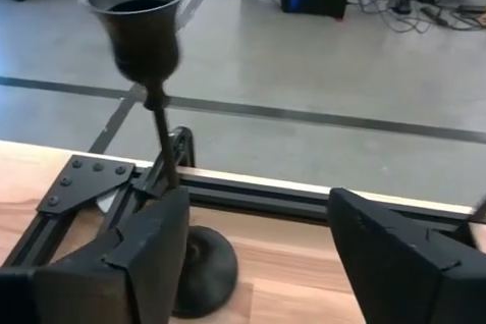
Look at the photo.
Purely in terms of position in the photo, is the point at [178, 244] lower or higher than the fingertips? lower
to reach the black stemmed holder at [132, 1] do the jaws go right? no
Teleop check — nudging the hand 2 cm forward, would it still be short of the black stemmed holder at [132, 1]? yes
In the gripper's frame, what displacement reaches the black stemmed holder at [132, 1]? 4.6 cm to the left, 6.3 cm up and 3.4 cm forward
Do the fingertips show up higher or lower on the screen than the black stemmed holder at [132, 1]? lower
